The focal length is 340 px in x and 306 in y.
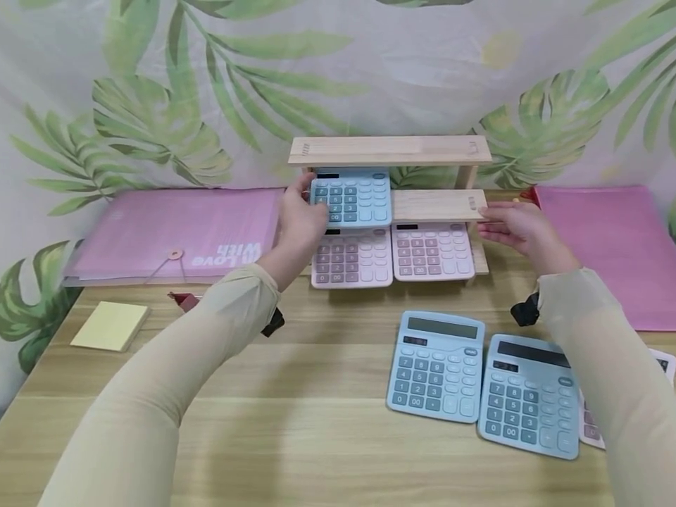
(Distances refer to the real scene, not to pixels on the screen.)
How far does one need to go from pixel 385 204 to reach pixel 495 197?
0.306 metres

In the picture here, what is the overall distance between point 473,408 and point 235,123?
56.8cm

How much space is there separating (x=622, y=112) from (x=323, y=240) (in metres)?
0.521

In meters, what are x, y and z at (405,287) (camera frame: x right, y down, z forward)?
(0.110, 0.061, 0.547)

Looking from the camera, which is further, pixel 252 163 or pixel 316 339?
pixel 252 163

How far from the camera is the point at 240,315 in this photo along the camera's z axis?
0.350 m

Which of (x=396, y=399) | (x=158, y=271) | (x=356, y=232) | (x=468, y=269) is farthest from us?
(x=158, y=271)

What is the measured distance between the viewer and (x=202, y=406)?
481 mm

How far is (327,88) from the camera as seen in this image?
51.4cm

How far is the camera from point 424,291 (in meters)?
0.542

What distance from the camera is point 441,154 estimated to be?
0.493 m

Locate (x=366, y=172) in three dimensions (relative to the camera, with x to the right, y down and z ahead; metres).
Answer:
(0.046, -0.140, 0.530)

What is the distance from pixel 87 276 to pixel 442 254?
0.581 metres

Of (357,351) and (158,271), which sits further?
(158,271)

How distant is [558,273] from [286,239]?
0.313 m

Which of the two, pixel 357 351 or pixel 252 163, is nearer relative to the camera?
pixel 357 351

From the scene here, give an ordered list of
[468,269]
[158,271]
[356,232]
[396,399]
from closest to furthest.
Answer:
[396,399], [468,269], [356,232], [158,271]

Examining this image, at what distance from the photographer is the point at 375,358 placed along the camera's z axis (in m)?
0.479

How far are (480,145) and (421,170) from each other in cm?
16.4

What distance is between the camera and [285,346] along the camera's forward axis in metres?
0.510

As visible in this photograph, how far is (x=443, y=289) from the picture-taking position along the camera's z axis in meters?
0.538

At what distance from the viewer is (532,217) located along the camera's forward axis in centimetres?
41.3

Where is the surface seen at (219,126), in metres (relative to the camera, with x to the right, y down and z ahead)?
(-0.181, -0.218, 0.560)
